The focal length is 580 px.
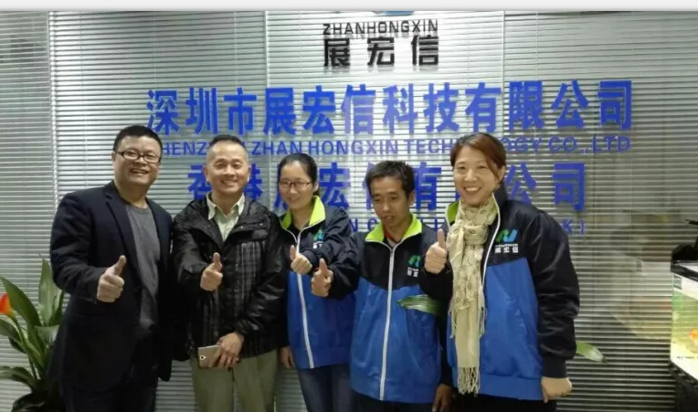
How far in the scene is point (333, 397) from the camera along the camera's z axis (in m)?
2.47

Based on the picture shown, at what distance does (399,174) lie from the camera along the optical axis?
7.78 feet

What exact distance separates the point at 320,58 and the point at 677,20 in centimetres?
145

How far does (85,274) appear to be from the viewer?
234 cm

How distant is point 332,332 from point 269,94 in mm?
1039

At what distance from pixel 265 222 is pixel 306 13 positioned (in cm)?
90

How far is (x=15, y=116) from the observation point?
2542mm

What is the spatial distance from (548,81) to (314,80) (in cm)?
97

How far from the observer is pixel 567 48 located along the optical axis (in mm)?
2357

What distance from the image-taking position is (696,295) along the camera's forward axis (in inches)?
92.2

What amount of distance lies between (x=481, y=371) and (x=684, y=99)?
137cm

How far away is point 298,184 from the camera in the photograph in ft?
7.87

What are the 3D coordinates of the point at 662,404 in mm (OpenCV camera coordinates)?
(1319, 833, 2421)

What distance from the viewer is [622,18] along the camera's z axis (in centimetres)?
234

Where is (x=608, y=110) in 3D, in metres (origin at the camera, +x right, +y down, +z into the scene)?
(1.06, -0.39, 2.35)

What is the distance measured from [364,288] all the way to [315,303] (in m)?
0.21

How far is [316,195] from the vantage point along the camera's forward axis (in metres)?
2.43

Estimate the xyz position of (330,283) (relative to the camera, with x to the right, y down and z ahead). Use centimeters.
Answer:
(-8, 31, 234)
